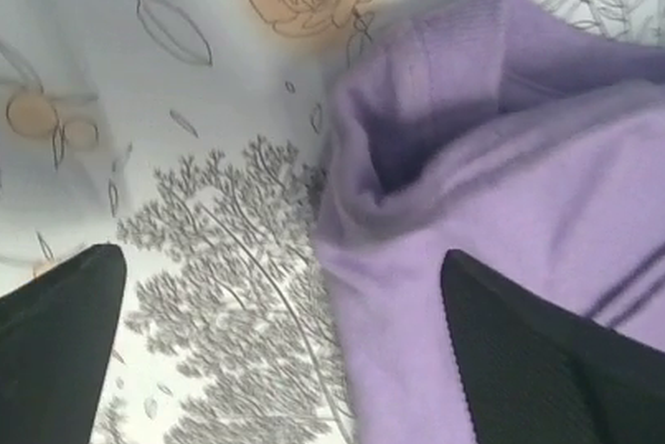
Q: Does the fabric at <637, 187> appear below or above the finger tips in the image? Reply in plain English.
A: In the image, the fabric at <637, 187> is above the finger tips.
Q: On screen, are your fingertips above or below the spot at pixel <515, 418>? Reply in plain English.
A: The fingertips appear above the spot at pixel <515, 418> in the photo.
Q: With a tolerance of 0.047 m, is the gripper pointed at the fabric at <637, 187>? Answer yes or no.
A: no
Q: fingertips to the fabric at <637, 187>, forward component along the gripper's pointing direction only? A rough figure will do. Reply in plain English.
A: In the gripper's forward direction, the gap from the tips to the fabric at <637, 187> measures 3 cm.
